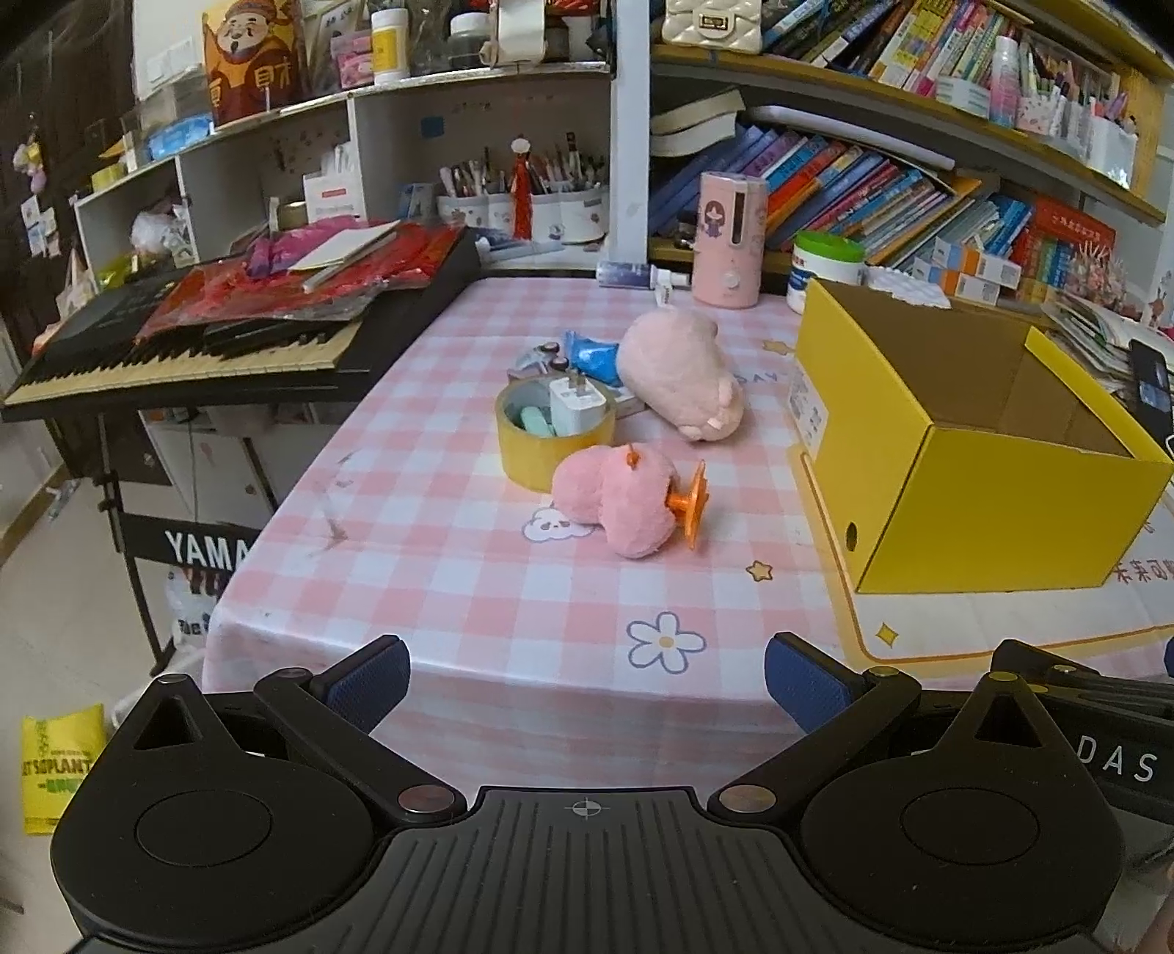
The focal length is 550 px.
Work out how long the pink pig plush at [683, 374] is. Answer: 10.9 cm
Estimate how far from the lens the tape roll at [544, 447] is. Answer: 34.5 cm
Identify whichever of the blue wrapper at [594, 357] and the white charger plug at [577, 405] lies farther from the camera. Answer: the blue wrapper
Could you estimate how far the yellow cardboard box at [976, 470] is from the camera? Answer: 23.2 cm
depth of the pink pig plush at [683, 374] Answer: 37.6 cm
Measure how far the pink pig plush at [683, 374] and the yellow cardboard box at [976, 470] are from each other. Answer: 21.0 cm
